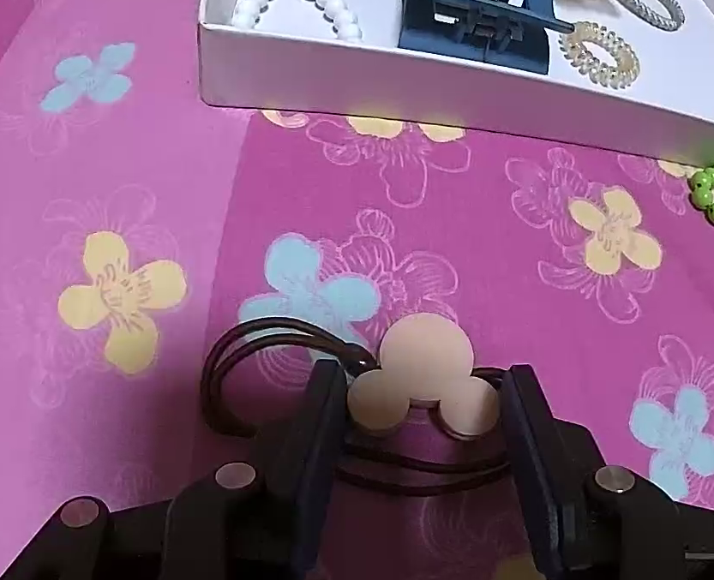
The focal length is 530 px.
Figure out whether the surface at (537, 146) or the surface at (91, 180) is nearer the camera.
Should be the surface at (91, 180).
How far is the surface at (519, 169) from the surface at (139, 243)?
Close to 12.8 cm.
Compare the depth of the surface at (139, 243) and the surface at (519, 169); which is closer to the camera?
The surface at (139, 243), it seems.
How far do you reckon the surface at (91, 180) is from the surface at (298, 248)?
Estimated: 7.0 cm.
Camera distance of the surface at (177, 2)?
I'd estimate 19.0 cm.
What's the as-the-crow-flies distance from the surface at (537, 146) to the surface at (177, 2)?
~16.0 cm
